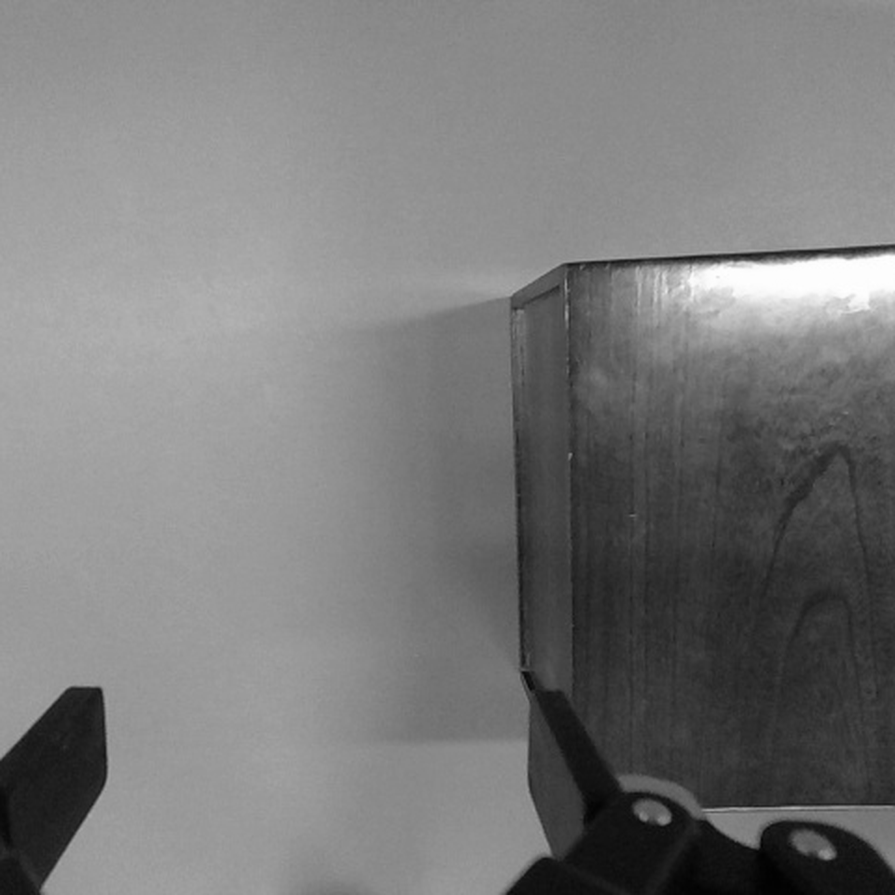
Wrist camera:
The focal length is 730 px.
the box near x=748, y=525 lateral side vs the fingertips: right
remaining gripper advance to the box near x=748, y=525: 10.6 inches
